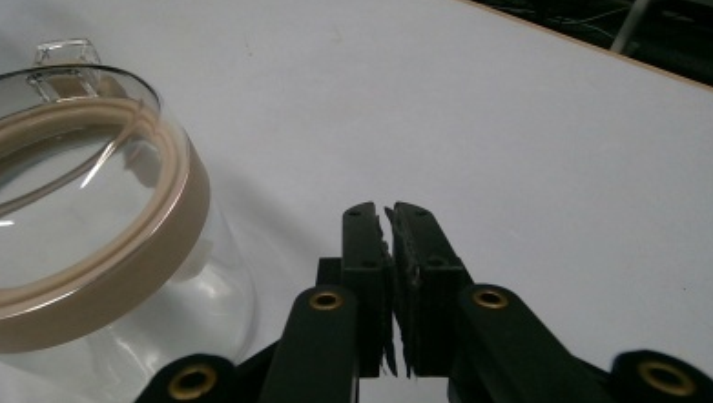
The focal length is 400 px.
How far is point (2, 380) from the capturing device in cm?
16.1

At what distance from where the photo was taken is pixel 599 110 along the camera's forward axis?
26.9cm

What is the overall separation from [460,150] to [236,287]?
15.2 centimetres

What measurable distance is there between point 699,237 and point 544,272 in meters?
0.088

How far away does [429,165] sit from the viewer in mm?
237

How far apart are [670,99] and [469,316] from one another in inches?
12.05

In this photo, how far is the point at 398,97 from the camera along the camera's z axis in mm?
278

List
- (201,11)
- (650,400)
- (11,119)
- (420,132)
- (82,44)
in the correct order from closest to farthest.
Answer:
(650,400) → (11,119) → (420,132) → (82,44) → (201,11)

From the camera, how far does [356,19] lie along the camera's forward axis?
0.350m

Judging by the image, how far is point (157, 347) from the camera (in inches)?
6.66

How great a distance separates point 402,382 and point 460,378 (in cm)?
10.1

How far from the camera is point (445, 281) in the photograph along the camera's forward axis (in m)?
0.070

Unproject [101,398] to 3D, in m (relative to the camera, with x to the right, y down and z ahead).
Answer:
(-0.103, 0.080, 0.156)

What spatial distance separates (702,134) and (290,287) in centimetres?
27.3

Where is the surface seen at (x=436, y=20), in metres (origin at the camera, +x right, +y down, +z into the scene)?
(0.070, -0.156, 0.346)

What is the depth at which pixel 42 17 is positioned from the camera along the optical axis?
0.358 metres

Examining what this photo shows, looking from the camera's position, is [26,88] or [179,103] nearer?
[26,88]

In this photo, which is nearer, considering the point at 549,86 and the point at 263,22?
the point at 549,86

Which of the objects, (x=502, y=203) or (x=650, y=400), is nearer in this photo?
(x=650, y=400)

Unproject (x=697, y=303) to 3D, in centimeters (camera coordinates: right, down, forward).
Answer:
(15.6, 4.7, 18.1)

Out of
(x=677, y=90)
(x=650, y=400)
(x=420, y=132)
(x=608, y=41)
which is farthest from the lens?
(x=608, y=41)

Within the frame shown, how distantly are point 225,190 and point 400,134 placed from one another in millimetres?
113

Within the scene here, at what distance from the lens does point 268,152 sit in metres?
0.244
